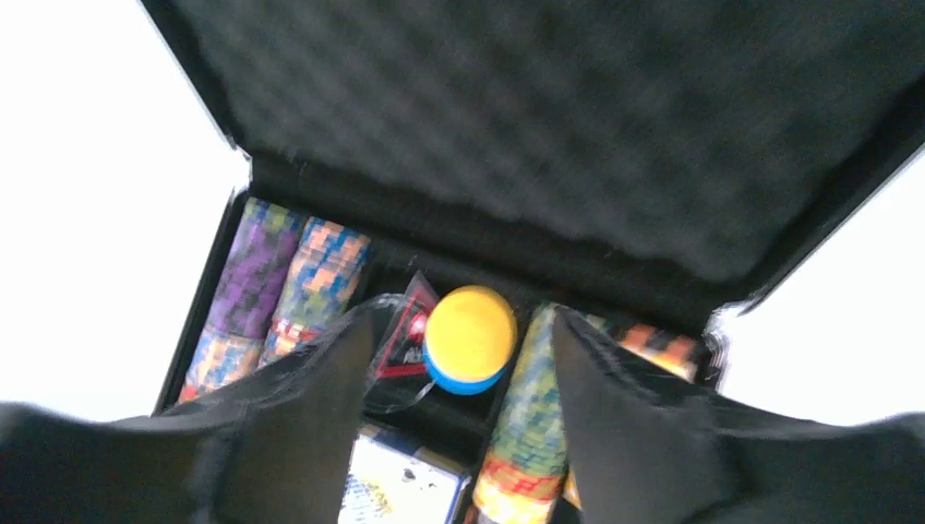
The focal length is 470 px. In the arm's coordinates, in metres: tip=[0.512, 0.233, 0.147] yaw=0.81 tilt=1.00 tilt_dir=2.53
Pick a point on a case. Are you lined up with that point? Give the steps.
Case: pixel (602, 157)
Going straight down, the gripper lands at: (508, 311)
Gap right in the picture ~ 0.048 m
Gap up in the picture ~ 0.065 m
Picture right, in the arm's axes = (cos(yaw), sin(yaw)) = (cos(0.81), sin(0.81)) = (0.689, 0.724)
Picture up, in the arm's axes = (-sin(yaw), cos(yaw)) = (-0.724, 0.689)
Move = gap right * picture right + gap up * picture up = 0.048 * (0.689, 0.724) + 0.065 * (-0.724, 0.689) = (-0.014, 0.080) m
New position = tip + move = (0.512, 0.233) + (-0.014, 0.080) = (0.498, 0.313) m
Length of the move = sqrt((-0.014)**2 + 0.080**2) = 0.081 m
Lined up (within 0.02 m)? 0.081 >= 0.02, so no
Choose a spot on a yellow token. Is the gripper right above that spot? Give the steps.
Yellow token: pixel (470, 335)
Going straight down, the gripper lands at: (508, 311)
Gap right in the picture ~ -0.020 m
Gap up in the picture ~ -0.014 m
Picture right, in the arm's axes = (cos(yaw), sin(yaw)) = (cos(0.81), sin(0.81)) = (0.689, 0.724)
Picture up, in the arm's axes = (-sin(yaw), cos(yaw)) = (-0.724, 0.689)
Move = gap right * picture right + gap up * picture up = -0.020 * (0.689, 0.724) + (-0.014) * (-0.724, 0.689) = (-0.004, -0.024) m
New position = tip + move = (0.512, 0.233) + (-0.004, -0.024) = (0.508, 0.209) m
Length of the move = sqrt((-0.004)**2 + (-0.024)**2) = 0.024 m
Lined up (within 0.02 m)? 0.024 >= 0.02, so no
